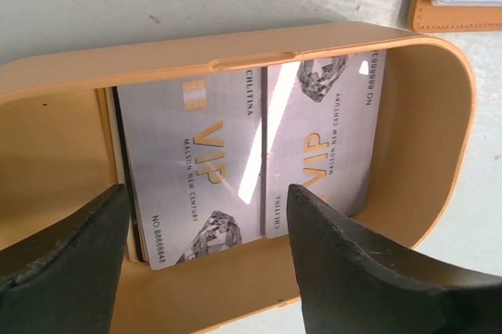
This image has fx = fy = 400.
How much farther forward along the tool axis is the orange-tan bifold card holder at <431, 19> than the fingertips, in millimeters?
Roughly 71 mm ahead of the tips.
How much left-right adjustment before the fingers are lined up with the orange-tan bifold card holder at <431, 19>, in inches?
Looks like 3.9 in right.
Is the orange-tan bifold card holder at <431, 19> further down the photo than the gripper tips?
No.
